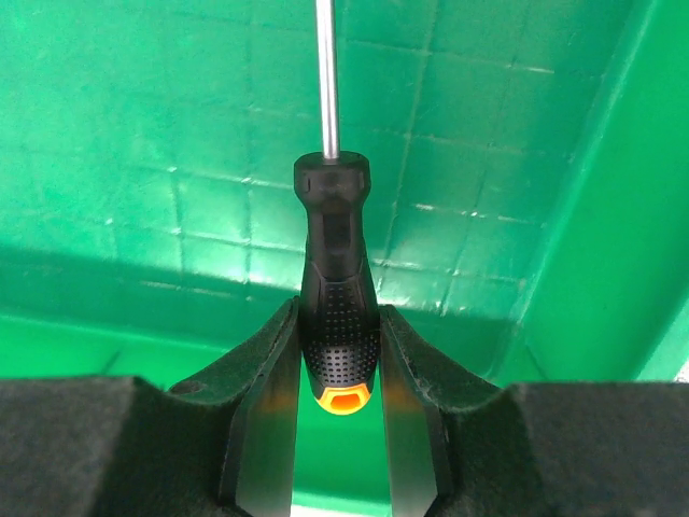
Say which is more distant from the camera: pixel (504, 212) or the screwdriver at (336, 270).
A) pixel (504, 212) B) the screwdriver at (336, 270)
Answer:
A)
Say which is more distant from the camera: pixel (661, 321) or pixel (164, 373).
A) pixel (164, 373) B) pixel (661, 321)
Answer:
A)
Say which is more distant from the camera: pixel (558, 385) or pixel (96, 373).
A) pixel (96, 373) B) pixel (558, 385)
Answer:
A)
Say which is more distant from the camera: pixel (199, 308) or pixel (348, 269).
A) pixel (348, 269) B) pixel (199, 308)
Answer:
B)
